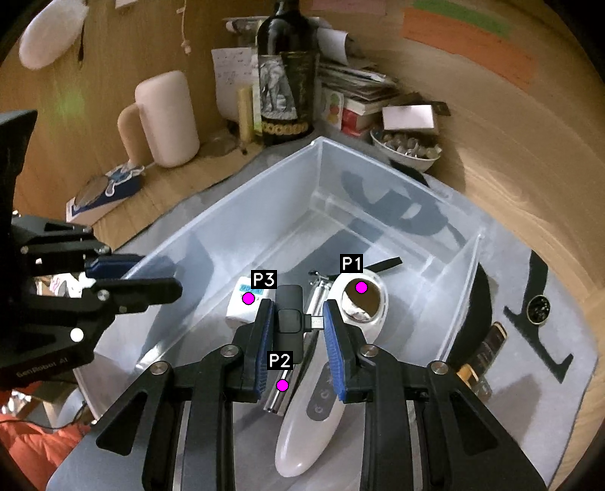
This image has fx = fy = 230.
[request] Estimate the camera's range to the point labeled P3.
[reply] The range from the camera to the point labeled P3 is 5.5 in.
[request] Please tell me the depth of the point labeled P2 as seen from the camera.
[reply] Seen from the camera, the point labeled P2 lies at a depth of 5.1 in.
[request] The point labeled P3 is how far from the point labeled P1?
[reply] The distance from the point labeled P1 to the point labeled P3 is 2.9 in.
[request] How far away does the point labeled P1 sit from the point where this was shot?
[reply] The camera sees the point labeled P1 at a depth of 5.9 in.
